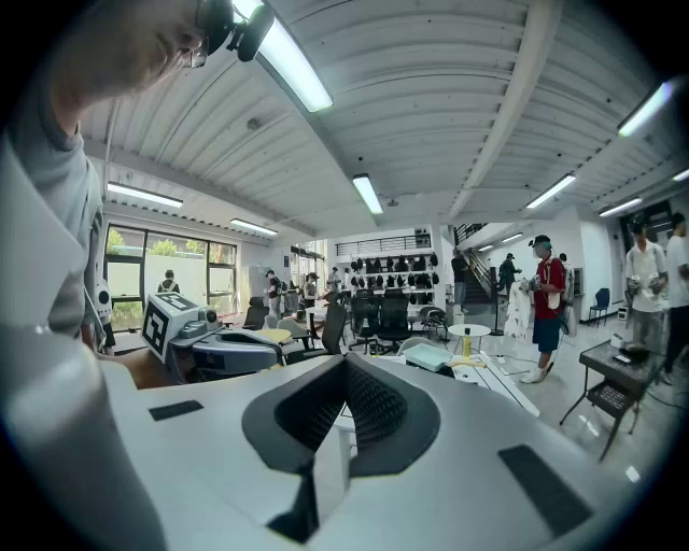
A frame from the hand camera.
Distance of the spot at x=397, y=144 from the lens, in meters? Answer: 1.6
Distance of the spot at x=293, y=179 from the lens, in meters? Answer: 2.3
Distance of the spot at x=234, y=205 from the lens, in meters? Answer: 2.4
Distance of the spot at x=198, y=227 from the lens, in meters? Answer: 3.2
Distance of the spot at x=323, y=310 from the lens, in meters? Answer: 3.2
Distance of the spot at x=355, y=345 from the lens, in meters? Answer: 3.0
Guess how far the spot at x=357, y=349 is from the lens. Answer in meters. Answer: 2.9
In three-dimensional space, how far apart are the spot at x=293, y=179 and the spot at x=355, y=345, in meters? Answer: 3.2
